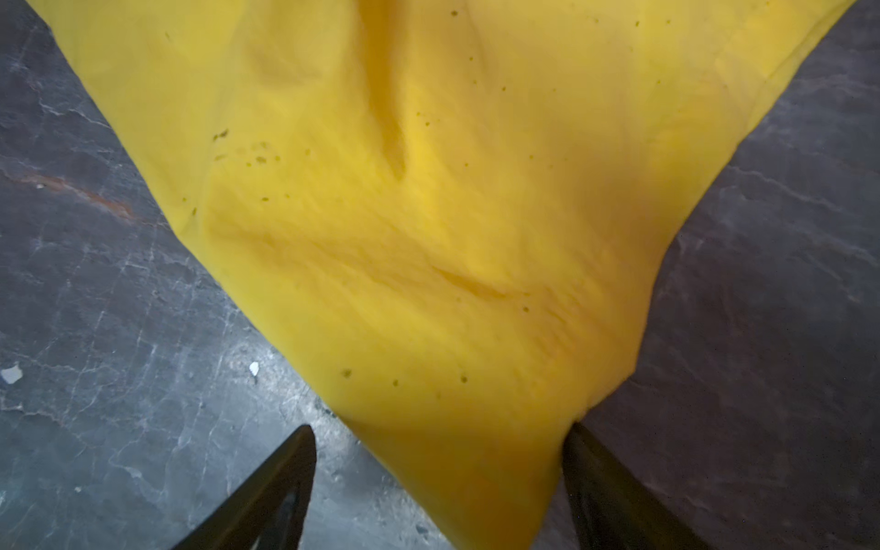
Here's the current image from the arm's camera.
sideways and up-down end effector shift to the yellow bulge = left 0.0 cm and up 6.5 cm
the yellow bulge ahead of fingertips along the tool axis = 5.2 cm
